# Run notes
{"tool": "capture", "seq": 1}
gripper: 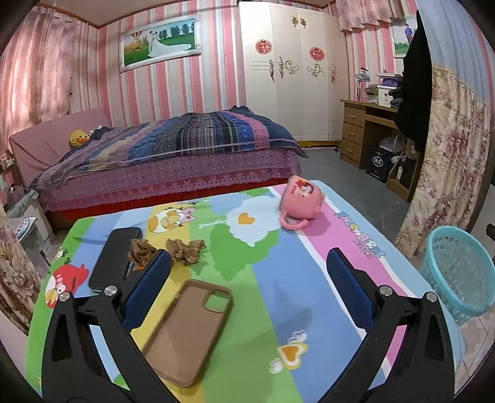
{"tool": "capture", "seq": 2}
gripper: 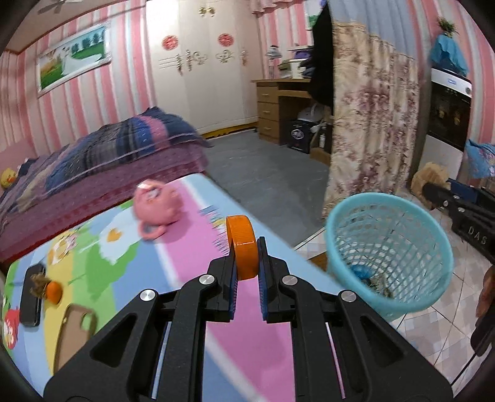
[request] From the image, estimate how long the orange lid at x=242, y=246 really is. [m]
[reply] I'd say 0.035 m.
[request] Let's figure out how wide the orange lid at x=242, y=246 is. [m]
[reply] 0.012 m
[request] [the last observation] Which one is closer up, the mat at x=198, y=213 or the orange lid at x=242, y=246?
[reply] The orange lid is in front.
